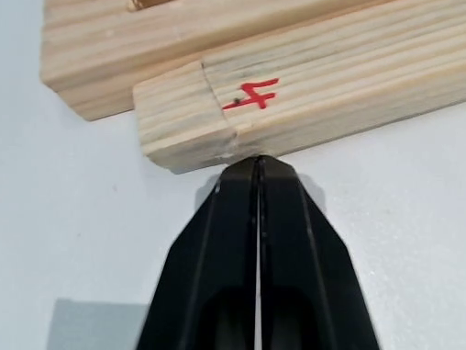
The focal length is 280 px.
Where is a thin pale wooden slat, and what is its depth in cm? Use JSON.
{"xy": [404, 58], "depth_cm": 8.6}
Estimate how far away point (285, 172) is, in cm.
8.6
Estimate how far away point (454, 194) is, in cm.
8.9
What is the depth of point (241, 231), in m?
0.065
